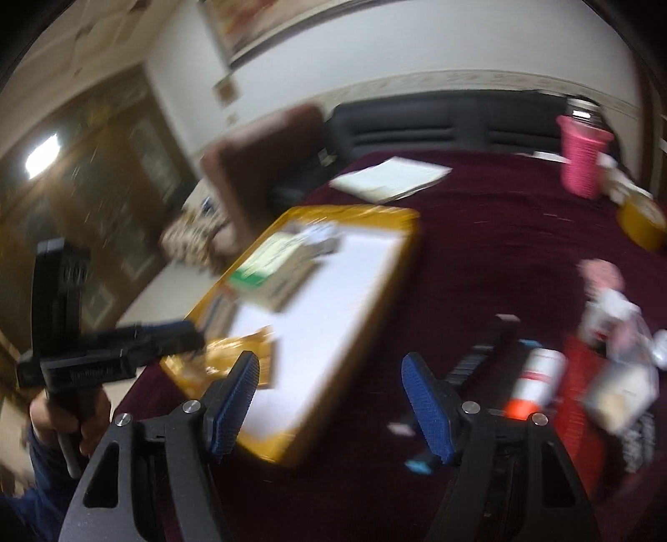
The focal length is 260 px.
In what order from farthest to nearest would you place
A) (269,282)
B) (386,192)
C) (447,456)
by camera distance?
(386,192), (269,282), (447,456)

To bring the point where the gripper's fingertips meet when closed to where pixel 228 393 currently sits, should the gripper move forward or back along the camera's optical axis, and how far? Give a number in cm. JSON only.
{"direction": "back", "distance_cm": 4.8}

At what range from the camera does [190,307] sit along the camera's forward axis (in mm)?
1851

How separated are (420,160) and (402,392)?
543mm

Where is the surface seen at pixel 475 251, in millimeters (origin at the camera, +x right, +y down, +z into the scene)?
(187, -46, 288)

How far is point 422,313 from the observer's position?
0.833 feet

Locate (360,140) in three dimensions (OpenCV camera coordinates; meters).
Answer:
(0.194, -0.917, 1.402)

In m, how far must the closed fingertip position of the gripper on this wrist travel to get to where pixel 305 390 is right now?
0.12

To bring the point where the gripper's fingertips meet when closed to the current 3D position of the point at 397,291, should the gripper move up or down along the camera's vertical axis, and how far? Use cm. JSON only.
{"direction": "up", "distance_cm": 3.2}

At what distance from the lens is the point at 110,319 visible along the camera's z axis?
2.15m

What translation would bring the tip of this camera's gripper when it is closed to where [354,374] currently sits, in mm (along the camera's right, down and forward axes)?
(21, 42, 93)

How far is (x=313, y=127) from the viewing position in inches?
60.11

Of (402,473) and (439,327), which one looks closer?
(402,473)

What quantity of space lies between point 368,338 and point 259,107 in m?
2.38

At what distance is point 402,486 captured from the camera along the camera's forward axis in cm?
14.3

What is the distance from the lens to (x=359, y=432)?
0.619 feet

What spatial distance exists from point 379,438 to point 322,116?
1952 mm

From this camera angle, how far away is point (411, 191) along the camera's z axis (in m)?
0.43

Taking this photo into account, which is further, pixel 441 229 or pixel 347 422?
pixel 441 229

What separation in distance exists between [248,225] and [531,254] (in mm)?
1374

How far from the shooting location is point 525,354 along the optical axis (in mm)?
168

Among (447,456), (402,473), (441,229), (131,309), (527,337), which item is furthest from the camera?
(131,309)

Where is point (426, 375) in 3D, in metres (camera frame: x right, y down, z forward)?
(0.038, 0.035, 0.092)

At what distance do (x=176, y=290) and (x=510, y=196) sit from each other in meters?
2.54

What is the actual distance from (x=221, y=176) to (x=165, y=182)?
6.949 feet

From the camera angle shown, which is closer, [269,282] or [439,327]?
[439,327]

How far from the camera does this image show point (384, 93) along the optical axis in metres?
1.32
